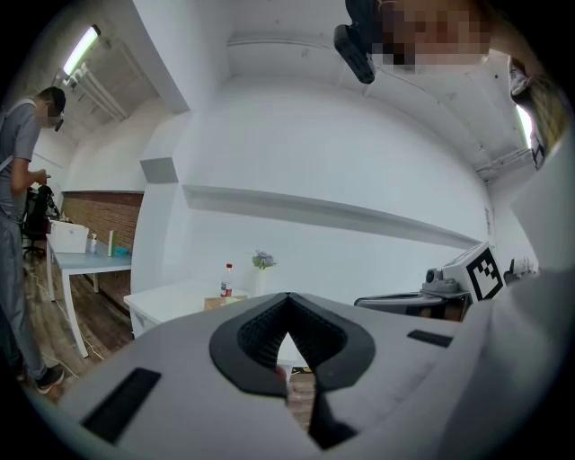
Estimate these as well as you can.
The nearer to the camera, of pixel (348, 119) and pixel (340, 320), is pixel (340, 320).
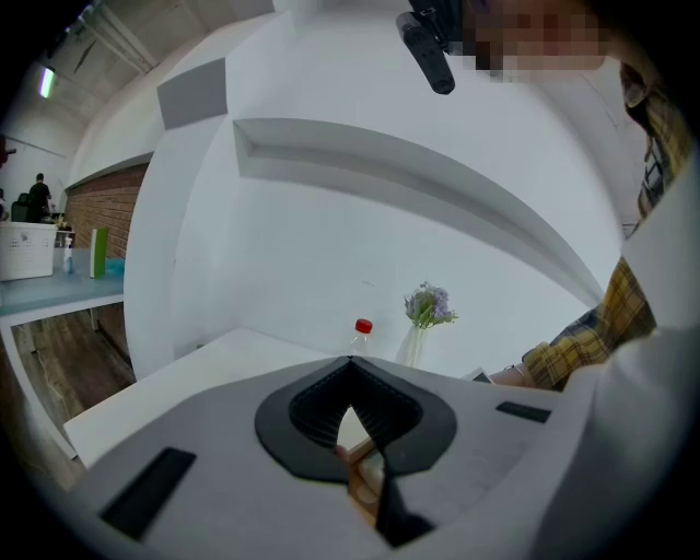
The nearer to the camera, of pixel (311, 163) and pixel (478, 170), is pixel (478, 170).
